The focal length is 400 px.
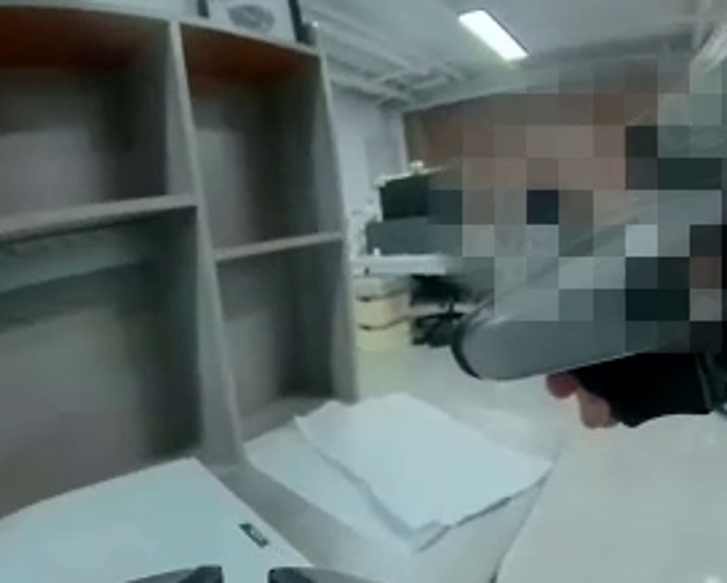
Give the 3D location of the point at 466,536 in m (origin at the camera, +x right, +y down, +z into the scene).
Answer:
(0.107, 0.220, 0.342)

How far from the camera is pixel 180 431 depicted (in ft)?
1.723

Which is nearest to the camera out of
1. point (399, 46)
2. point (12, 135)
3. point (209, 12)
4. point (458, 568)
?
point (458, 568)

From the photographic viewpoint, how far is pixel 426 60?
4.436 meters

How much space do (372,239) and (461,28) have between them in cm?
242.1

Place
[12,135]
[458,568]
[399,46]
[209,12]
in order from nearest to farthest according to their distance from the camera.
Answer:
[458,568]
[12,135]
[209,12]
[399,46]

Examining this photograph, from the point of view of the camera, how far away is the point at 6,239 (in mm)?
298

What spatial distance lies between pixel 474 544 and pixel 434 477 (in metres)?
0.106

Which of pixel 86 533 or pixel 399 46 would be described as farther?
pixel 399 46

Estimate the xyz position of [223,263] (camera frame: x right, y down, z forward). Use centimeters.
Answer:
(-21.1, -4.8, 59.8)

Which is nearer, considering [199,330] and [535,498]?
[535,498]

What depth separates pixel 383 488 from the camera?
41.5 cm

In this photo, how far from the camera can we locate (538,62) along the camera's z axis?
4.619 m

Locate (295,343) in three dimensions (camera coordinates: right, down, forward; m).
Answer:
(-0.120, 0.093, 0.720)

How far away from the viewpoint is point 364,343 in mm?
3308

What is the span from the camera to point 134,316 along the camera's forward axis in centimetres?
47.4

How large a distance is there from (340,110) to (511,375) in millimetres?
4997

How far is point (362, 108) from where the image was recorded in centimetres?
502.1

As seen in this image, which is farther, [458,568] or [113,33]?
[113,33]

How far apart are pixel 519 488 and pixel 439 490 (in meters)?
0.087

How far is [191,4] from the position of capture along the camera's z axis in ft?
1.773

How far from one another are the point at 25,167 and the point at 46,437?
0.333 m

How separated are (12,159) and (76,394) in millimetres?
299
